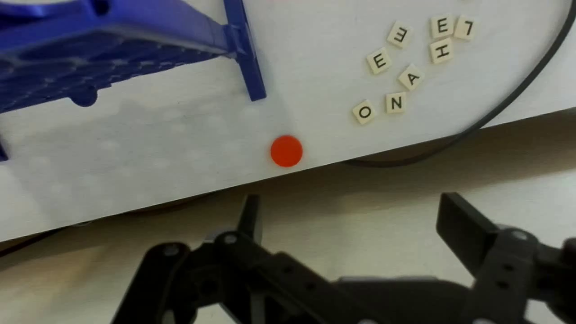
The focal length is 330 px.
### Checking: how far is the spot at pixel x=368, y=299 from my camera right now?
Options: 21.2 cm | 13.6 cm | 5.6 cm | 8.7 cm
8.7 cm

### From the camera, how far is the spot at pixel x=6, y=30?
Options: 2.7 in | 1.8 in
2.7 in

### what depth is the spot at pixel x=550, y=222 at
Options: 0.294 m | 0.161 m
0.294 m

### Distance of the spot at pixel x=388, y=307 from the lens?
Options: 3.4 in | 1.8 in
3.4 in

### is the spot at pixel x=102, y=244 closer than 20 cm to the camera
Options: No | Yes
No

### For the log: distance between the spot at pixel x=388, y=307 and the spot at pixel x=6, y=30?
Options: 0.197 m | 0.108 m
0.108 m

